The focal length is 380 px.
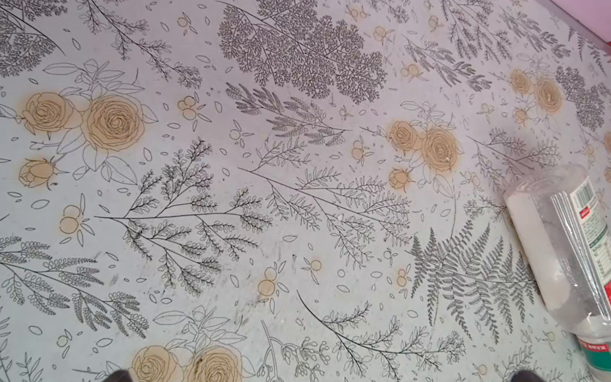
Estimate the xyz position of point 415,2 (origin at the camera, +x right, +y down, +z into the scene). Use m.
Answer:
(0.115, -0.183, 0.385)

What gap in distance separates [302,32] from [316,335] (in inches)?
9.44

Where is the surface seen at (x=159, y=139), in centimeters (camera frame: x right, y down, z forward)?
(-10.8, -3.6, 28.9)

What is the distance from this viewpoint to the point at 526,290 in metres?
0.367

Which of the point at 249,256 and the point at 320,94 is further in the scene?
the point at 320,94

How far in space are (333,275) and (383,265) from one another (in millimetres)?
46

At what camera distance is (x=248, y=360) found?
11.18 inches

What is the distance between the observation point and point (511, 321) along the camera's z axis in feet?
1.170

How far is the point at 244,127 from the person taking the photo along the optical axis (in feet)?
1.016

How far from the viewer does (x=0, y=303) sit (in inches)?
9.75

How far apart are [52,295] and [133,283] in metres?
0.046

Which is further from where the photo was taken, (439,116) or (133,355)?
(439,116)

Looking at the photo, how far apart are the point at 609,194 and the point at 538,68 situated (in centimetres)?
15.9

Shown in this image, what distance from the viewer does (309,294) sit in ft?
0.998

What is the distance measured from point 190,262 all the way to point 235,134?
0.097 metres

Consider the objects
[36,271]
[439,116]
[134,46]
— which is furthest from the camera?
[439,116]

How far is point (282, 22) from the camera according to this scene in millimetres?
335

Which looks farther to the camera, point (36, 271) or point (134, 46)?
point (134, 46)

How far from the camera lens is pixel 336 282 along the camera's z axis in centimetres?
31.2

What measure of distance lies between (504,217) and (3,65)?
1.409ft

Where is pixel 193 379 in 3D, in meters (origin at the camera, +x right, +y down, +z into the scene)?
(-0.076, 0.119, 0.272)

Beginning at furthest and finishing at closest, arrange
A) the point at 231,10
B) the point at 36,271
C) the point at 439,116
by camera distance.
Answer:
the point at 439,116
the point at 231,10
the point at 36,271

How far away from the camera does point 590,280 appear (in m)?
0.316
